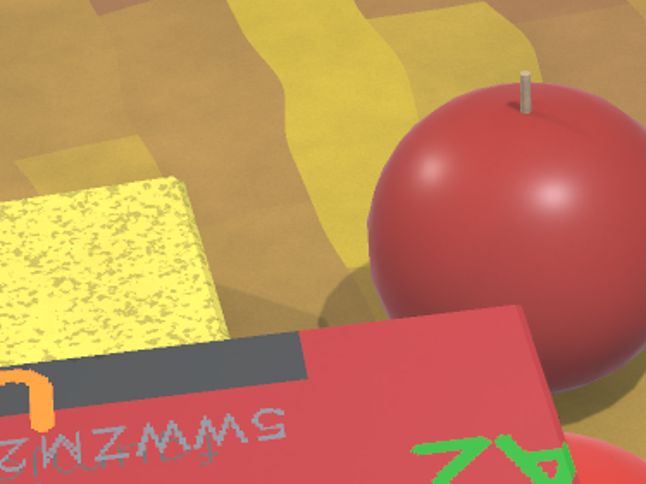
**Question:** Need the closer of the surface at <434, 217> and the surface at <167, 376> to the camera.
**Answer:** the surface at <167, 376>

**Question:** How far off is the surface at <238, 372> from the surface at <248, 157> in centimetres?
**Answer:** 48.1 centimeters

**Question:** Does the surface at <540, 300> sit beyond the 26 centimeters mark from the camera?
**Answer:** yes

**Question:** What's farther from the viewpoint: the surface at <238, 372> or the surface at <465, 288>?
**Answer:** the surface at <465, 288>

**Question:** How far does the surface at <478, 69> lie from the point of view of this shot in centimetres?
**Answer:** 75.7 centimeters

